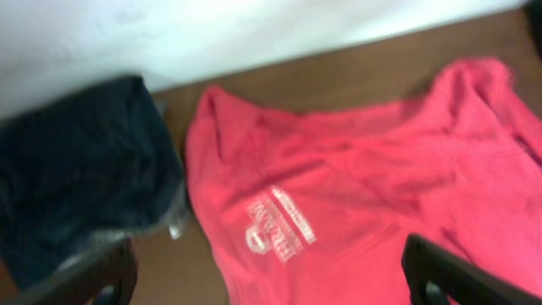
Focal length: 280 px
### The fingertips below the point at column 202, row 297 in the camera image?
No.

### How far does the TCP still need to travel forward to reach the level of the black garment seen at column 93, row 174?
Approx. 11.0 inches.

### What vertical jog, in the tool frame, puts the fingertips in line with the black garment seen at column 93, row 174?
Down: 5.3 inches.

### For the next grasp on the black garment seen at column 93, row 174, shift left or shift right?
Left.

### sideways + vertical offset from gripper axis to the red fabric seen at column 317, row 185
Right: 2.9 inches; down: 6.9 inches.

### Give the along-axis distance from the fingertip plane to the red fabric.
Approx. 12.4 inches.

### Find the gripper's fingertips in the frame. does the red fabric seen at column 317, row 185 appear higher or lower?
Higher.

